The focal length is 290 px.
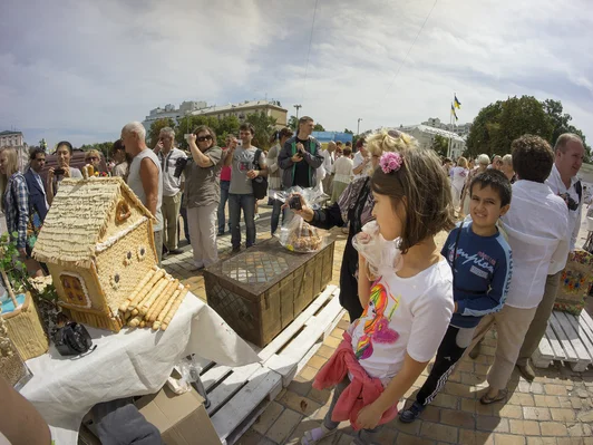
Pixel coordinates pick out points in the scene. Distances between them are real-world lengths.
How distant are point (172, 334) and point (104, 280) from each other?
0.41 metres

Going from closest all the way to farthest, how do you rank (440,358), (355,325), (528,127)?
1. (355,325)
2. (440,358)
3. (528,127)

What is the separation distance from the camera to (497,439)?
207 centimetres

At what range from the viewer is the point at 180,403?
1.55 meters

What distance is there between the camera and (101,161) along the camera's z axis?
5.76 meters

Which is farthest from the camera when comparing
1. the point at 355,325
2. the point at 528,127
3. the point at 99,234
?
the point at 528,127

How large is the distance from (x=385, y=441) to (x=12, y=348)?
87.0 inches

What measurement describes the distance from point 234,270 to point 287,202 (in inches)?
35.5

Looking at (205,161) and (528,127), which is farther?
(528,127)

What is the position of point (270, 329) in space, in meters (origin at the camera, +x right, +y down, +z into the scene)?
(-0.23, 0.97, 2.64)

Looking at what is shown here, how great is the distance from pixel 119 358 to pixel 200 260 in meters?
3.33

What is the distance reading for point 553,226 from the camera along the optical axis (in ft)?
6.68

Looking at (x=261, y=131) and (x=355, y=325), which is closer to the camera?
(x=355, y=325)

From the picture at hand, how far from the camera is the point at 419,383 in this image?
2547mm

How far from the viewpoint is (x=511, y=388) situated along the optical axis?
2514 millimetres

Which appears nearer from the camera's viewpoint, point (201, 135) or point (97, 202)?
point (97, 202)

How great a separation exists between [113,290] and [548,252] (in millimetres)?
2778

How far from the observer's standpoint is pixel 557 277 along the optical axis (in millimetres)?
2418

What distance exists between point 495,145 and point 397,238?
36021 mm

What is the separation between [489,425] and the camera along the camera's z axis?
217cm

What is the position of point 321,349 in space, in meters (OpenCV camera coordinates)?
(0.26, 1.27, 2.91)

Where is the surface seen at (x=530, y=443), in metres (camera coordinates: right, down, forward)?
(1.70, 1.60, 2.05)

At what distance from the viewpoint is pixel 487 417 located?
2.24 m
